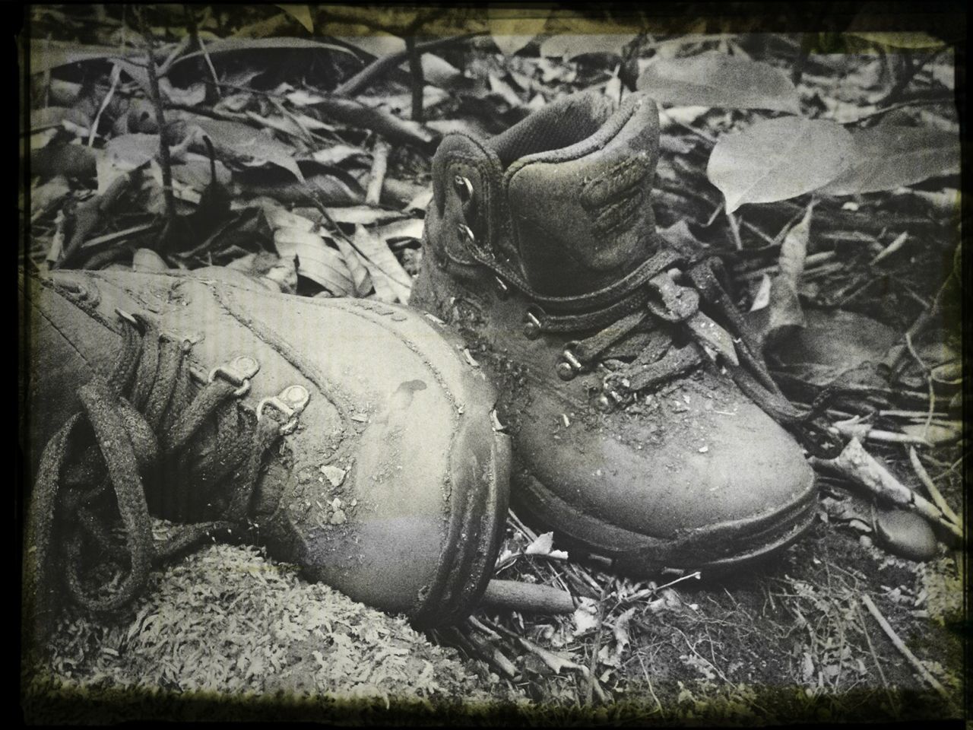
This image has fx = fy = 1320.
The span of the muddy hiking boot seen at (254,441) from edge to edge is 10.5 centimetres.
